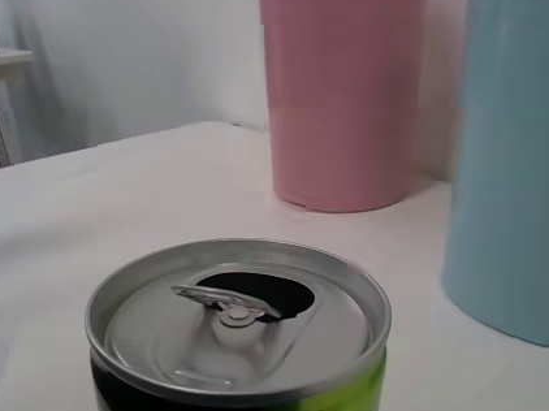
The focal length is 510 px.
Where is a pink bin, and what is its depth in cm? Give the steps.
Location: (341, 79)
Opposite edges: (267, 91), (419, 81)
Span in pixels = sqrt((419 - 267)**2 + (91 - 81)**2) = 152 px
True span ~ 14.6 cm
Distance from the camera = focal length * true span / span in pixels = 510 * 14.6 / 152 = 49.0 cm
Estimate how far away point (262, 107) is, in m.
0.837
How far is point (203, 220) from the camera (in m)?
0.533
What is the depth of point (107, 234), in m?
0.522
